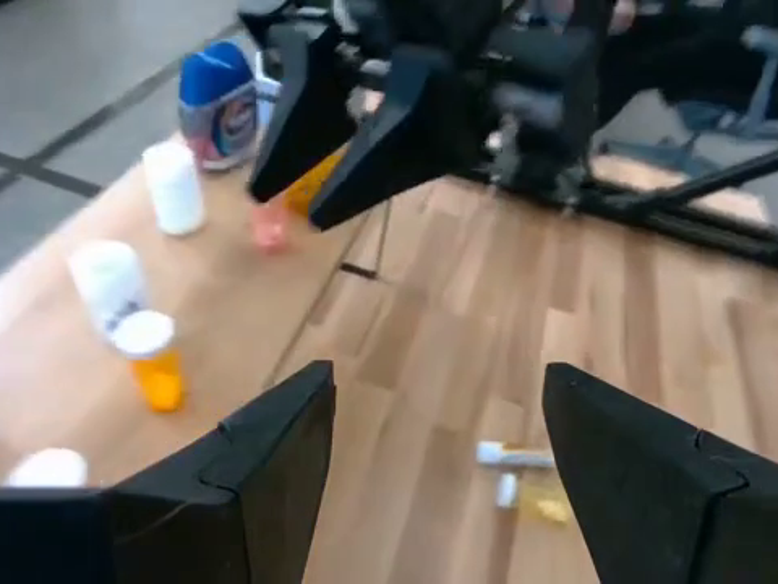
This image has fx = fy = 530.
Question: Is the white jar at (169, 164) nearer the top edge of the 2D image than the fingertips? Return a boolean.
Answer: True

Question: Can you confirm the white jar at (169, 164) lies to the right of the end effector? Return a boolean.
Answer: False

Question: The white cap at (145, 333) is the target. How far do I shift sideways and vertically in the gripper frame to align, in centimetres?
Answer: Left: 13.8 cm, then down: 5.0 cm

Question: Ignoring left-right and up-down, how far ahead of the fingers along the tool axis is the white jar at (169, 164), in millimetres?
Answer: About 268 mm

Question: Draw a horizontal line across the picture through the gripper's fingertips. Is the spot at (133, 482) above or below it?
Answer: Below

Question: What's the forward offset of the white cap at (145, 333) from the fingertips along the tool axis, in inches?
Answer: About 5.5 in

